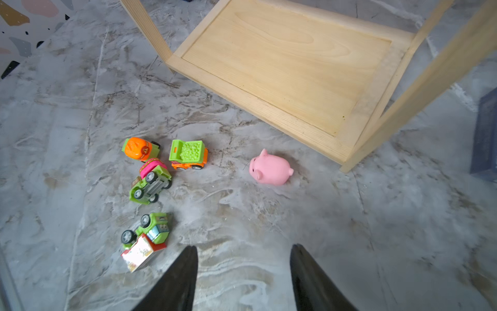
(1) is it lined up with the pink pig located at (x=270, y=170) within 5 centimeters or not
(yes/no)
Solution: yes
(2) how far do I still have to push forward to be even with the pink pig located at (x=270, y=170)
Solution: about 3.8 inches
